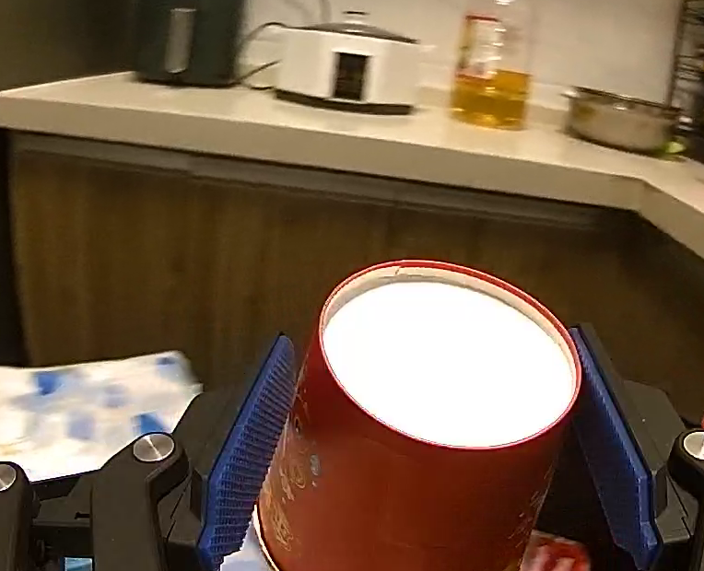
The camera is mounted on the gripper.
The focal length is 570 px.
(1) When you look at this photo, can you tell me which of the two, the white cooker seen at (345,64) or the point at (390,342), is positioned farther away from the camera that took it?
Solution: The white cooker seen at (345,64), I'd say.
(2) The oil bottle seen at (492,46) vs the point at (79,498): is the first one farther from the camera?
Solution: Yep.
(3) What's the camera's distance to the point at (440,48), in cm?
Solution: Roughly 115.8 centimetres from the viewpoint.
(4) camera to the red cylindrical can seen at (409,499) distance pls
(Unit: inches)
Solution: It's about 3.4 inches away.
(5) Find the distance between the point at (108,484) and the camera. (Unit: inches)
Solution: About 2.8 inches from the camera.
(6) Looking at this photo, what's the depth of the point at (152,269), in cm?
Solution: Roughly 79.8 centimetres.
